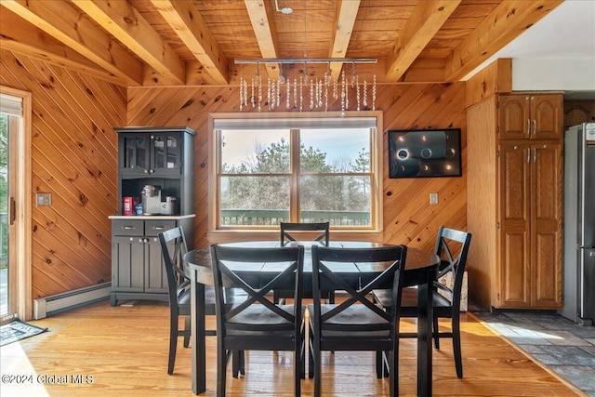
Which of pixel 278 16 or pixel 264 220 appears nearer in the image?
pixel 278 16

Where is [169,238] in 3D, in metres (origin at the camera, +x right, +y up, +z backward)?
(-0.95, -0.30, -2.32)

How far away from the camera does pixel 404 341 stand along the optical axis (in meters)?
2.59

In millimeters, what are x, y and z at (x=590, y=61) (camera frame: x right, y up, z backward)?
(2848, 1327, -3043)

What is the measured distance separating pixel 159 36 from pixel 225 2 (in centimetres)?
92

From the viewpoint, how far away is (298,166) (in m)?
3.79

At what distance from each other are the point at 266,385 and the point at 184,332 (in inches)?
26.4

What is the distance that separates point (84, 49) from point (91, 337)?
2467mm

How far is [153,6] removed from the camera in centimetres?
236

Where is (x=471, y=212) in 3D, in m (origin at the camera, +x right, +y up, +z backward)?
(1.97, -0.16, -3.54)

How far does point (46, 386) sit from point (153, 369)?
62 cm

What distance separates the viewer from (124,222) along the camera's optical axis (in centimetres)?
336

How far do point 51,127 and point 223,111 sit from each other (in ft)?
5.69

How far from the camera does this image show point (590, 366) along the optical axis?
2180 mm

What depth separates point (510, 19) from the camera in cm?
237

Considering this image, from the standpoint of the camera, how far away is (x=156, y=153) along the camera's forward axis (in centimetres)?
351

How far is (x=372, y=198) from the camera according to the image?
3783 millimetres

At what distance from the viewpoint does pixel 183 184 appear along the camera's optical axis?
347 centimetres

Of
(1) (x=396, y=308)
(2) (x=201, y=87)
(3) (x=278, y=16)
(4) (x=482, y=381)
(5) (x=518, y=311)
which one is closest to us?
(1) (x=396, y=308)

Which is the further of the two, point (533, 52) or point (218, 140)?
point (218, 140)

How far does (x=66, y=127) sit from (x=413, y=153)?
3.78 metres

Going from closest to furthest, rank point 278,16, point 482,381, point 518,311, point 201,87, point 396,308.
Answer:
1. point 396,308
2. point 482,381
3. point 278,16
4. point 518,311
5. point 201,87

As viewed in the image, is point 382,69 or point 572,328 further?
point 382,69
